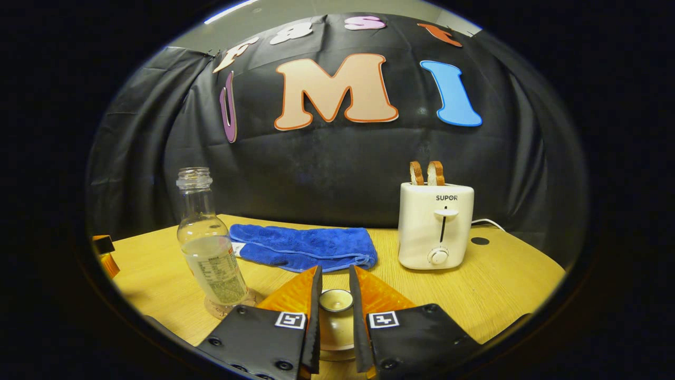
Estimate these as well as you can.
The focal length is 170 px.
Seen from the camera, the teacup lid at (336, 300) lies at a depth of 4.0 inches.
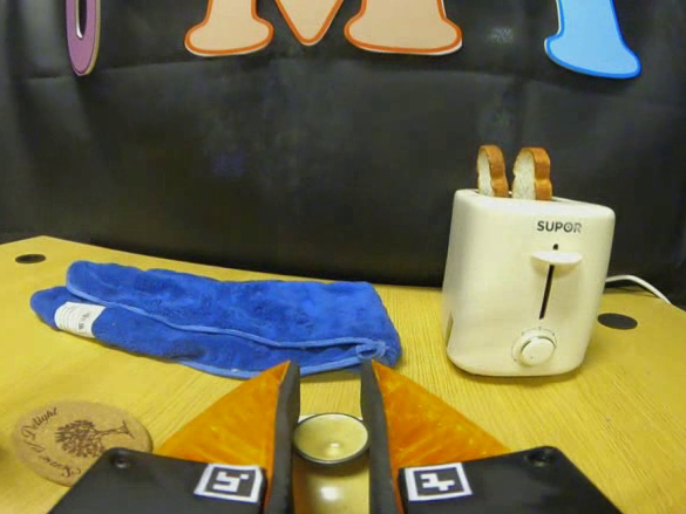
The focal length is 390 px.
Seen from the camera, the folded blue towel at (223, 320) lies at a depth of 13.6 inches.
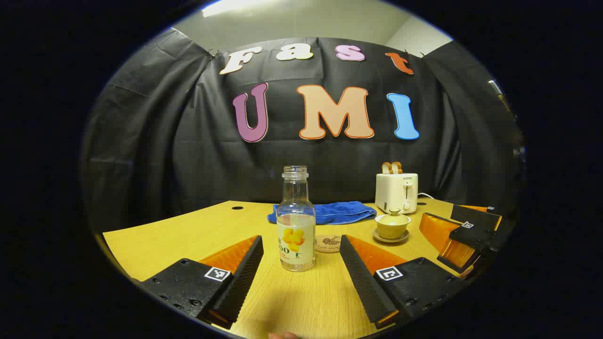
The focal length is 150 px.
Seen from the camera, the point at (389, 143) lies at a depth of 23.8 inches.
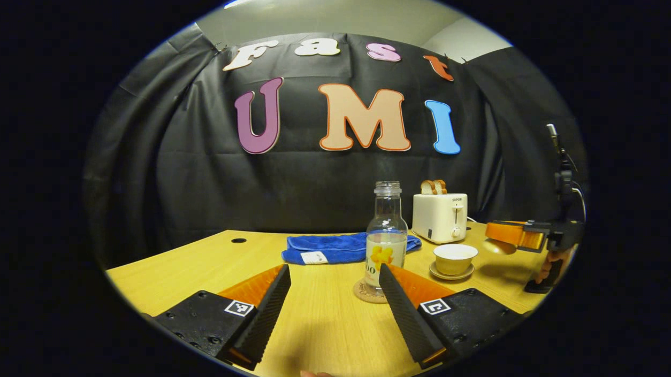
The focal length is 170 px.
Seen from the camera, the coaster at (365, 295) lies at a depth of 8.4 inches.
